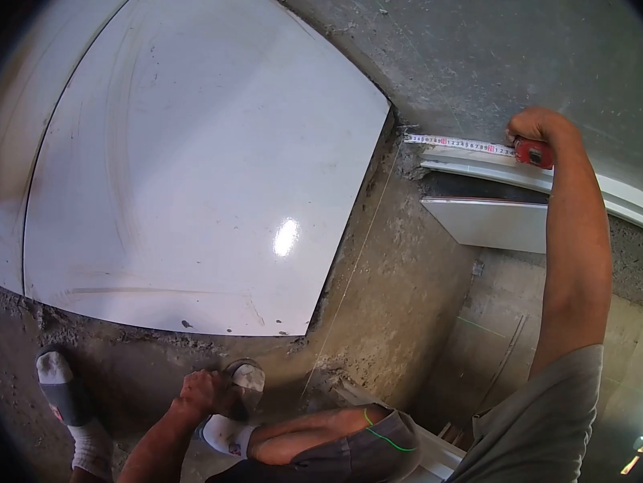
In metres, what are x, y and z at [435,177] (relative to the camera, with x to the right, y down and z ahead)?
(0.362, -0.207, 0.715)

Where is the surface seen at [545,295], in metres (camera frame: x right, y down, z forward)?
(0.225, 0.054, 0.169)

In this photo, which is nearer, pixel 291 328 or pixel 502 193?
pixel 291 328

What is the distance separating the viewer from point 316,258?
16.68 inches

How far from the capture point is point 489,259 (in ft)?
4.459

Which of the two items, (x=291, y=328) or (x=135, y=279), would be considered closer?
(x=135, y=279)

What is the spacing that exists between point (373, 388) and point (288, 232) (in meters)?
0.841

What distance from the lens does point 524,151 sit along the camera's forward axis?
0.268 m

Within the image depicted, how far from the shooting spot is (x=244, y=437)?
32.4cm

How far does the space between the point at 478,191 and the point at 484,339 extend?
114.0cm

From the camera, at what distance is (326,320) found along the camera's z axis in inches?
21.74

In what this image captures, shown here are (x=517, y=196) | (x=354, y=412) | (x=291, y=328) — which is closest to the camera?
(x=354, y=412)

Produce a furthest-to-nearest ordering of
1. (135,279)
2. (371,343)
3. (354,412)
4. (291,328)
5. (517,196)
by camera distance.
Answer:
1. (371,343)
2. (517,196)
3. (291,328)
4. (354,412)
5. (135,279)

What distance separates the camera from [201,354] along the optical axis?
37.0cm

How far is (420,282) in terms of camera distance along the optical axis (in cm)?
86.1

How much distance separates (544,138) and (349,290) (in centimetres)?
51.5

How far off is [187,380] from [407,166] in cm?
67.5

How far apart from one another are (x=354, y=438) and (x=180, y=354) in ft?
1.015

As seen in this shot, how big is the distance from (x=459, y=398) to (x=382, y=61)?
6.056ft

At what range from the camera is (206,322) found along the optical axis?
0.319 metres

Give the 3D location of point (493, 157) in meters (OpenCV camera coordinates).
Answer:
(0.358, -0.181, 0.409)

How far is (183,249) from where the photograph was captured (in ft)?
0.916
